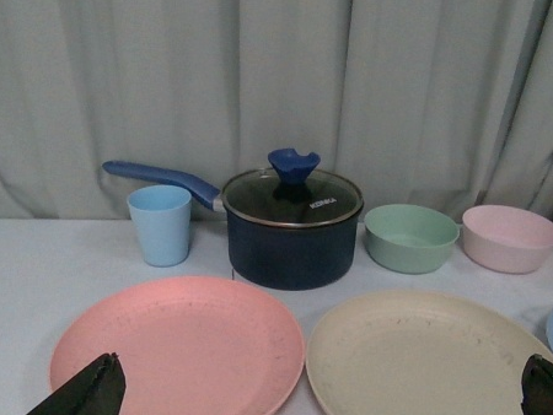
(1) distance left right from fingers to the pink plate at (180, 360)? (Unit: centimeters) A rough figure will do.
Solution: Left: 9 centimeters
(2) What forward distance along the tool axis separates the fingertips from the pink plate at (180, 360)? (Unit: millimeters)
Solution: 275 millimeters
